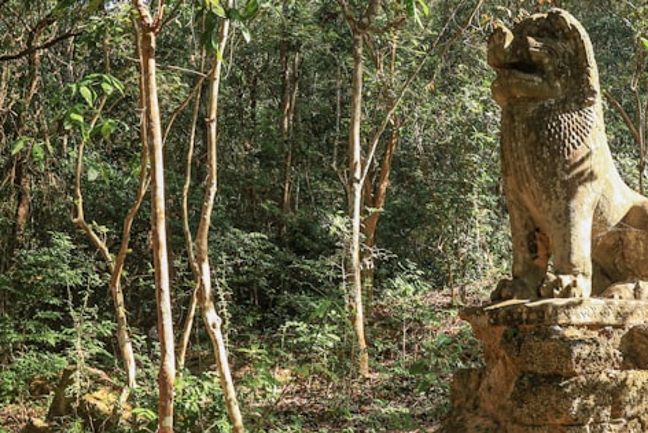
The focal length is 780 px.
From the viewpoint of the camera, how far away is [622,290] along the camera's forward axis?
4.14m

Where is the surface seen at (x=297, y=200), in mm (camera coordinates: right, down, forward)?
(-419, -294, 13435)

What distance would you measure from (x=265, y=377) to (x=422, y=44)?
486cm

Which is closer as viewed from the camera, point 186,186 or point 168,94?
point 186,186

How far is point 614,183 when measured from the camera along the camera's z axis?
4.25 metres

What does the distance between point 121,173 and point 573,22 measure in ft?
25.5

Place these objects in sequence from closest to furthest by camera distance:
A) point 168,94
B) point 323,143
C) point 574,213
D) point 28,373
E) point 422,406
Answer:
point 574,213, point 422,406, point 28,373, point 168,94, point 323,143

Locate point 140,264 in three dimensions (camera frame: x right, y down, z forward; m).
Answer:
(-2.73, 0.70, 12.48)

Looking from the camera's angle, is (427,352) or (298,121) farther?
(298,121)

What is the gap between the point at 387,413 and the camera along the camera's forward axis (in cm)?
704

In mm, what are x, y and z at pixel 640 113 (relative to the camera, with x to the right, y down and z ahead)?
(5112, -1655, 12002)

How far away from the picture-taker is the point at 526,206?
4271mm

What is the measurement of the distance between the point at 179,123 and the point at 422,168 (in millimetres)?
4269

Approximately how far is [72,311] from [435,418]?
3.83 m

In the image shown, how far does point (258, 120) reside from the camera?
14.1 m

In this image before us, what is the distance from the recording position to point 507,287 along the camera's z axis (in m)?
4.30

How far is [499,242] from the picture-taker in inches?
423

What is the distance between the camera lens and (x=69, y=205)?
36.8 feet

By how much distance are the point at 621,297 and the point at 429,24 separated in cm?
771

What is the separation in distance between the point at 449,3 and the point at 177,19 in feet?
11.4

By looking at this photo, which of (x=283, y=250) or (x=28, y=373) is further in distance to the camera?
(x=283, y=250)

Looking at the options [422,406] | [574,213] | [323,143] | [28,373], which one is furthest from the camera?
[323,143]

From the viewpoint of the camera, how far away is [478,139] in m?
9.78
